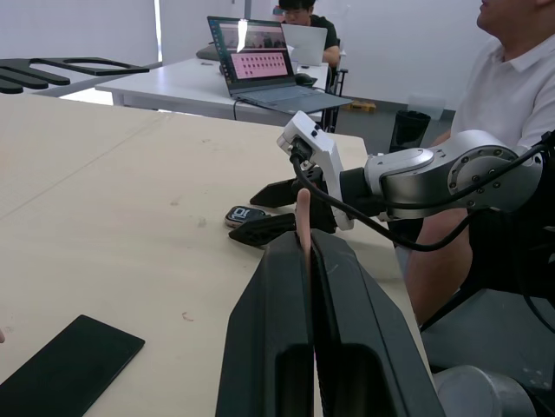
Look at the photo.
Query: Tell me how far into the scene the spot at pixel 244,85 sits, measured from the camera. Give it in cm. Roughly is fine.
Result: 106 cm.
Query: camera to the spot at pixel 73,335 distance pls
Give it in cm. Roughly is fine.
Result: Estimated at 22 cm.
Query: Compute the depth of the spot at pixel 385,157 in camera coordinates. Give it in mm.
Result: The spot at pixel 385,157 sits about 309 mm away.
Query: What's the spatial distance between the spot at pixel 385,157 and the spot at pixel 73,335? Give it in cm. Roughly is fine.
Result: Straight line: 28 cm.
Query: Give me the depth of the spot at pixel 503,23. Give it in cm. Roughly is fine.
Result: I'd say 79 cm.
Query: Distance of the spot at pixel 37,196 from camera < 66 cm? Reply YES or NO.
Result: YES.
